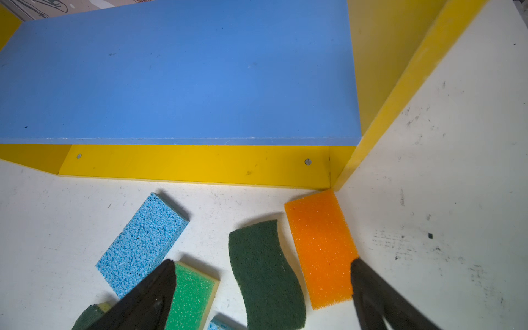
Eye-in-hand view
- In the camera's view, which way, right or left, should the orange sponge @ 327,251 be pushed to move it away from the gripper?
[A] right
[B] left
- A
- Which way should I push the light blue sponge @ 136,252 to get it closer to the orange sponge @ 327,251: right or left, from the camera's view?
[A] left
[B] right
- B
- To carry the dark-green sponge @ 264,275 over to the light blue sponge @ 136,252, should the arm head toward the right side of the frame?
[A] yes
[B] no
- B
